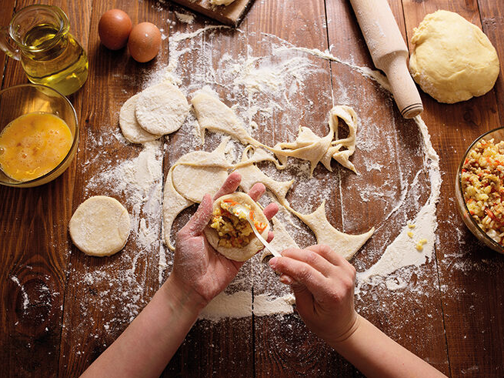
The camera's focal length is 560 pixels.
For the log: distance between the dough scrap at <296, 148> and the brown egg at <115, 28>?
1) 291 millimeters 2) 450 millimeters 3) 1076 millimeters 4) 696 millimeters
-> 1
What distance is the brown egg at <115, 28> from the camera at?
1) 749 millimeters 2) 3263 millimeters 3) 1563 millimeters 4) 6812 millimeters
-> 1
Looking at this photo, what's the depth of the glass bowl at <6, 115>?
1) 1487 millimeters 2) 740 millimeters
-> 2
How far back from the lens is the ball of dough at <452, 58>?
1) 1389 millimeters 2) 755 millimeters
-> 2
